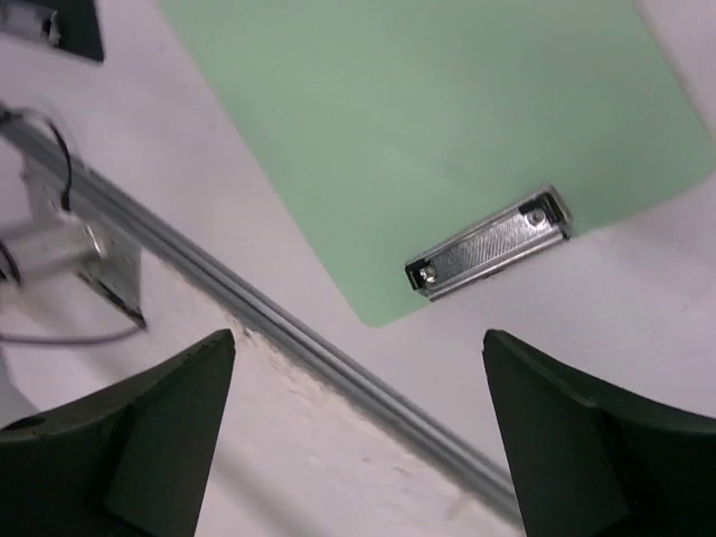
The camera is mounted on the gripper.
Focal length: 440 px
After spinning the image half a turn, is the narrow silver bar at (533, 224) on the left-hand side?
yes
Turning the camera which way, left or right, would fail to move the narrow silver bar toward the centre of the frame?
left
